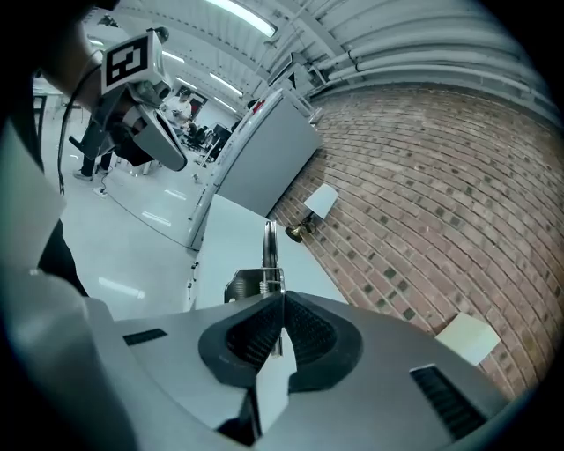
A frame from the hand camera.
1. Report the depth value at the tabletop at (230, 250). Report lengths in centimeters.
37.4 cm.
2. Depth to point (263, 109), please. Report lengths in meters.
0.749 m.
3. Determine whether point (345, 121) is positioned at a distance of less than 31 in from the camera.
Nope.
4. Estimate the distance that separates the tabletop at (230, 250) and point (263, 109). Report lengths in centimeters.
95.4 cm.
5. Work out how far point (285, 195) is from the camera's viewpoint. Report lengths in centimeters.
126.0 cm.
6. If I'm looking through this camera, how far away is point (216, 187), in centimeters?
93.7 cm.
